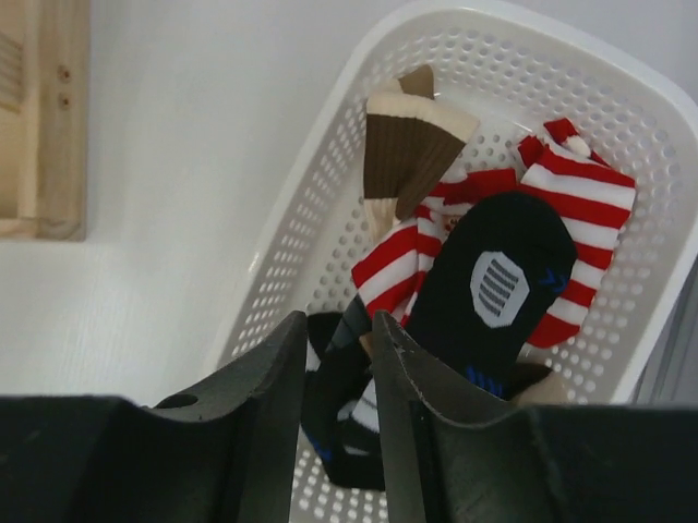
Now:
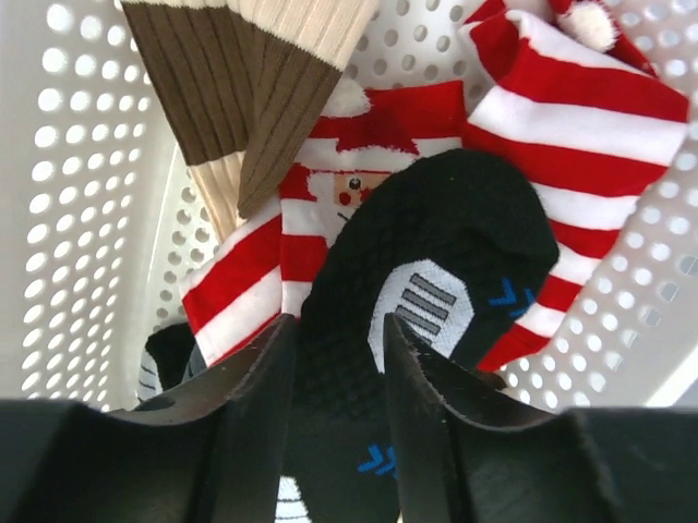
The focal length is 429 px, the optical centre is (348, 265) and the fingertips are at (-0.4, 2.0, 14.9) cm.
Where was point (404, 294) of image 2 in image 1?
[488, 270]
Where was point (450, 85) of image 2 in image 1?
[508, 169]
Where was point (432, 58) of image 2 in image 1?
[495, 164]
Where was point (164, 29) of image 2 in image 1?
[382, 128]
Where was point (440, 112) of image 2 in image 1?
[503, 181]
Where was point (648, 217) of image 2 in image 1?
[626, 244]
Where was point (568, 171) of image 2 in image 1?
[576, 209]
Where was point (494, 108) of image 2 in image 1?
[533, 175]
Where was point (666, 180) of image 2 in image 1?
[632, 222]
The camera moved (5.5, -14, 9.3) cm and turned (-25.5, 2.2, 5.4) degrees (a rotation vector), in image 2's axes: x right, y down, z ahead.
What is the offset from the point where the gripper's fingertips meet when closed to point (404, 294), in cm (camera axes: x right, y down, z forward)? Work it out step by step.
Same point in image 1: (488, 270)
Lens distortion: small
Without the rotation = (488, 270) rotated by (25.5, -2.2, -5.4) degrees = (474, 53)
Disparity in y = 53 - 294 = -241 px
Pixels from centre = 53 - 265 = -212 px
Depth = (focal length × move down - pixels from centre × move ahead) / disparity = (429 × (-14) - (-212) × 9.3) / (-241) = (-6006 - (-1971.6)) / (-241) = -4034.4 / (-241) = 16.7 cm
Right of the camera = (x - centre x) × depth / focal length = (404 - 348) × 16.7 / 429 = 2.2 cm
Down from the camera = (y - centre y) × depth / focal length = (294 - 265) × 16.7 / 429 = 1.1 cm
From the fingertips = (right, down, depth) - fingertips = (2.2, 1.1, 16.7) - (-0.4, 2.0, 14.9) = (2.6, -0.9, 1.8) cm
If I closed now, would that point be between the fingertips? no
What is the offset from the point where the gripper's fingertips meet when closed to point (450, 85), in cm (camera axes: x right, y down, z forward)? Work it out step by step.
Same point in image 1: (508, 169)
Lens distortion: small
Without the rotation = (508, 169) rotated by (25.5, -2.2, -5.4) degrees = (504, -87)
Disparity in y = -87 - 85 = -172 px
Pixels from centre = -87 - 265 = -352 px
Depth = (focal length × move down - pixels from centre × move ahead) / disparity = (429 × (-14) - (-352) × 9.3) / (-172) = (-6006 - (-3273.6)) / (-172) = -2732.4 / (-172) = 15.9 cm
Right of the camera = (x - centre x) × depth / focal length = (450 - 348) × 15.9 / 429 = 3.8 cm
Down from the camera = (y - centre y) × depth / focal length = (85 - 265) × 15.9 / 429 = -6.7 cm
From the fingertips = (right, down, depth) - fingertips = (3.8, -6.7, 15.9) - (-0.4, 2.0, 14.9) = (4.2, -8.7, 1.0) cm
If I closed now, would that point be between the fingertips? no
